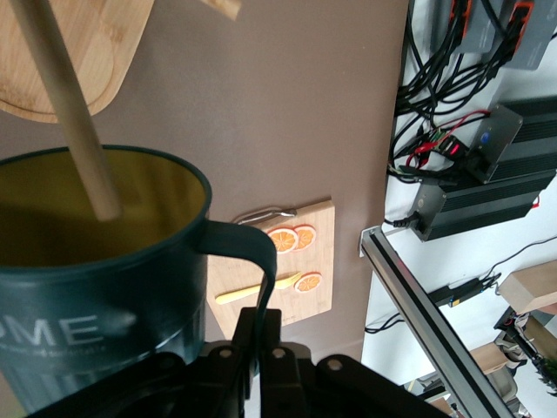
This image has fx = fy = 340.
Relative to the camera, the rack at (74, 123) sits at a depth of 4.1 inches.
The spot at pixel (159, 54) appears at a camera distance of 12.7 inches.
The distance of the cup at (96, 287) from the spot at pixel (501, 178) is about 24.8 inches.
